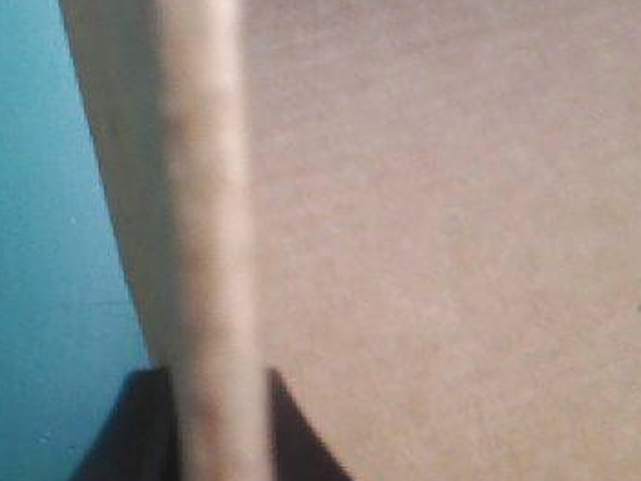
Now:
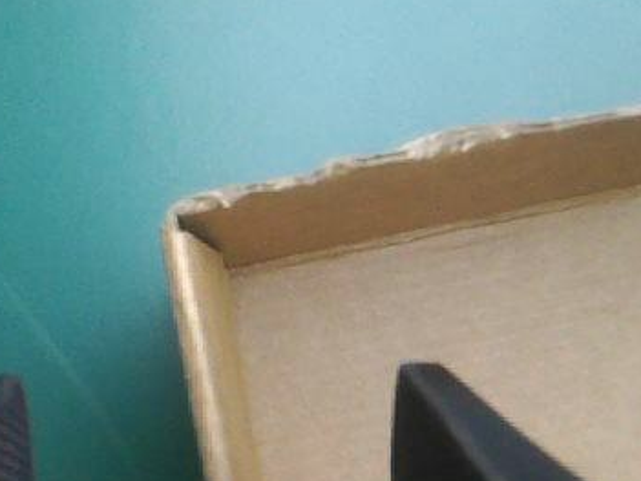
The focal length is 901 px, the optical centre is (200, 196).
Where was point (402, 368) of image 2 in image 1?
on the gripper
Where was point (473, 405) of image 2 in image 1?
on the gripper
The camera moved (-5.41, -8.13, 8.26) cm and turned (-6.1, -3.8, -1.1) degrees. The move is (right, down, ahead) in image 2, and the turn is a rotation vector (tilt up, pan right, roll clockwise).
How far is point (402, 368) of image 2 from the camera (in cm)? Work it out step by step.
In image 1: it moves with the camera, so can't triangulate
Estimated depth: about 11.5 cm
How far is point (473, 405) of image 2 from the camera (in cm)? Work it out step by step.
In image 1: it moves with the camera, so can't triangulate
Estimated depth: about 10.3 cm
